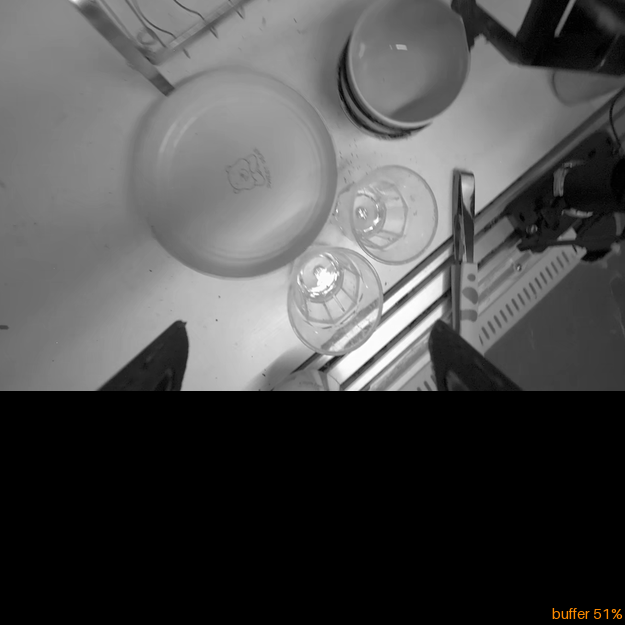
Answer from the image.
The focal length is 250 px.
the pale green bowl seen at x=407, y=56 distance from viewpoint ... 10.4 in
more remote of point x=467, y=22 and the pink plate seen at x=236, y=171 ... The pink plate seen at x=236, y=171
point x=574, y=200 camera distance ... 12.7 in
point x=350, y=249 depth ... 12.1 in
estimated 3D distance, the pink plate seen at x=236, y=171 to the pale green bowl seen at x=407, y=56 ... 8.6 in
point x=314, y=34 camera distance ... 12.4 in
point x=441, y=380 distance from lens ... 3.5 in
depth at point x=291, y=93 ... 10.1 in
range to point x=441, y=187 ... 13.0 in
